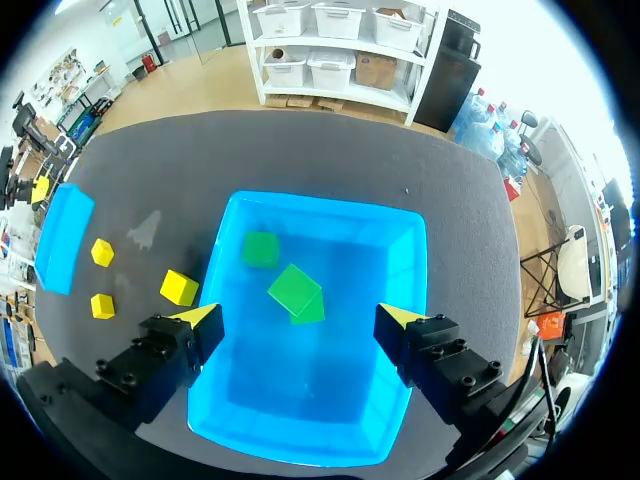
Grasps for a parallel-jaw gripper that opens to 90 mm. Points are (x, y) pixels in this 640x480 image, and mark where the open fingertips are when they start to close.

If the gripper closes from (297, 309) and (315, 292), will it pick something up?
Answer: No

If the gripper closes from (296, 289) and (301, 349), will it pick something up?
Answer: No

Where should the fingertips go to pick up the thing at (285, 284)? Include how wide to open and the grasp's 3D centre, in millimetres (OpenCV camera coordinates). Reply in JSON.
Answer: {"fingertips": [[275, 273], [321, 311]], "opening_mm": 52, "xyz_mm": [-8, 50, 176]}

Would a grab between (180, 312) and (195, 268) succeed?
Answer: Yes

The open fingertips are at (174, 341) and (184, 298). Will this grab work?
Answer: No

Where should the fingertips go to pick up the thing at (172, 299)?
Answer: [[170, 312], [201, 264]]

